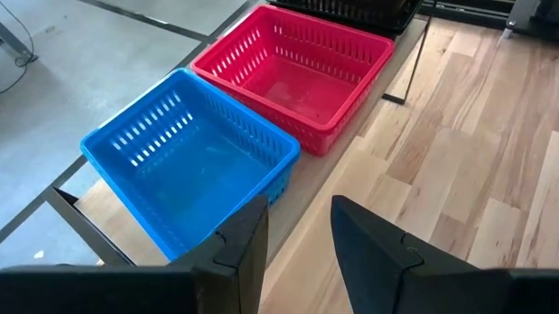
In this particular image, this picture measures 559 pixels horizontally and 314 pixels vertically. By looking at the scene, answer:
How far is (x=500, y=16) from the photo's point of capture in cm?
53.6

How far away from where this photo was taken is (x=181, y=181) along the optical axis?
0.280m

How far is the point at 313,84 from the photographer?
325 millimetres

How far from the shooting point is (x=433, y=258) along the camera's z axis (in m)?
0.062

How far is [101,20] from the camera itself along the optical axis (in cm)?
257.9

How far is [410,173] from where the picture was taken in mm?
413

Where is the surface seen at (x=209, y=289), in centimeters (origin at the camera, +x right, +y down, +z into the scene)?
(-0.9, 1.7, 3.8)

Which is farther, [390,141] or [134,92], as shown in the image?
[134,92]

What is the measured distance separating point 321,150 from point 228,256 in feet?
0.663

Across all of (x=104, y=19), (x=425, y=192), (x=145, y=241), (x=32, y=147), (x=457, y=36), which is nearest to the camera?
(x=145, y=241)

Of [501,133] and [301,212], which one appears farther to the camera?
[501,133]

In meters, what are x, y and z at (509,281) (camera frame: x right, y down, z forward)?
(0.029, 0.016, 0.036)

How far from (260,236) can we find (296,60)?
297 millimetres

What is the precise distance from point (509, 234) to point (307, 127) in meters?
0.310

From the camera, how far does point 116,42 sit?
7.651 feet

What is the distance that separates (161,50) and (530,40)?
2220mm

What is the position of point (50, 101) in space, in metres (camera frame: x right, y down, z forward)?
(-1.621, -0.392, 2.039)

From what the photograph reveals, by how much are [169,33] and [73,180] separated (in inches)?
52.46

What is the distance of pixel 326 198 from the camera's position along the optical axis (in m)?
0.411

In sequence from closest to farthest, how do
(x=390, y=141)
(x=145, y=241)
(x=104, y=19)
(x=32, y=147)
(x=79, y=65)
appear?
(x=145, y=241) → (x=390, y=141) → (x=32, y=147) → (x=79, y=65) → (x=104, y=19)

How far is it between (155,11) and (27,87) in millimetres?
1178

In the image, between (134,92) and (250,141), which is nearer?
(250,141)

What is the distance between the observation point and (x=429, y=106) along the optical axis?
0.471 m
